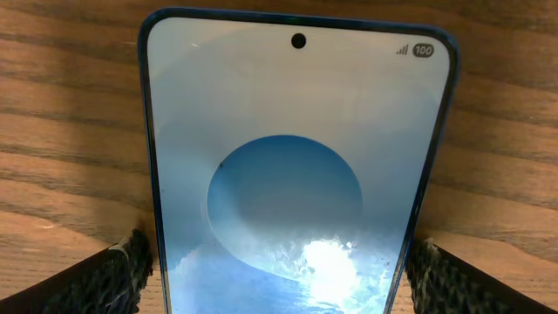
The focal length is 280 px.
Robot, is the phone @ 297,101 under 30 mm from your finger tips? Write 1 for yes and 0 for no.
0
